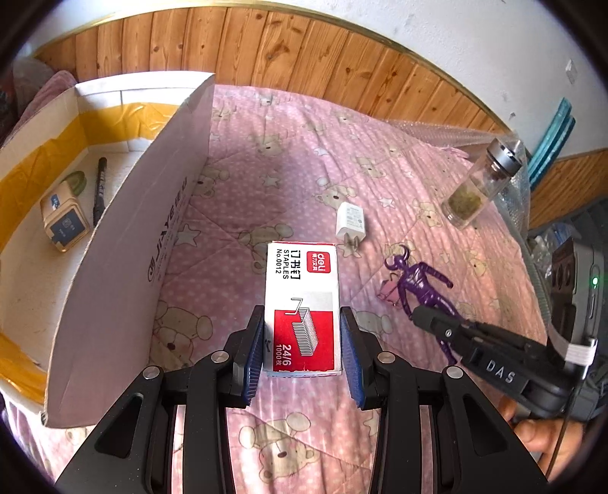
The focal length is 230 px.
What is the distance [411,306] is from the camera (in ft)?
0.684

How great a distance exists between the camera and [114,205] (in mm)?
78

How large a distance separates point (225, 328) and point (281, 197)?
6.46 inches

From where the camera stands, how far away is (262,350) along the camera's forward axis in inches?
3.89

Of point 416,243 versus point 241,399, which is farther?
point 416,243

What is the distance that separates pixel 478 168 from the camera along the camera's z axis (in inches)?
12.02

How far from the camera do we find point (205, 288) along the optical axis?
0.628 ft

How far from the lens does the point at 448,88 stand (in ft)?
1.401

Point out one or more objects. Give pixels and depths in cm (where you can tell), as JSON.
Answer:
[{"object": "black marker", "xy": [99, 186]}, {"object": "small tin", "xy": [64, 224]}, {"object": "white cardboard container", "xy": [133, 236], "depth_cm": 10.4}]

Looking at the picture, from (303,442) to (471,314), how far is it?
27.8 cm

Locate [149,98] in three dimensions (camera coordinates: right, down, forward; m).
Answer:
(-0.180, -0.183, 0.192)

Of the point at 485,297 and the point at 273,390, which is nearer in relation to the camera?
the point at 273,390

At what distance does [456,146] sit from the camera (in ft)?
1.880

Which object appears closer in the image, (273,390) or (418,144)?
(273,390)

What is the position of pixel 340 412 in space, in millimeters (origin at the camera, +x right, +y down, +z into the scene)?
(34, 136, 163)

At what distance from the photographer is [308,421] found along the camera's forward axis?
15.3cm

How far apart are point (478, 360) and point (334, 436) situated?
13.0cm

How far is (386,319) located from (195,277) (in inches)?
7.50
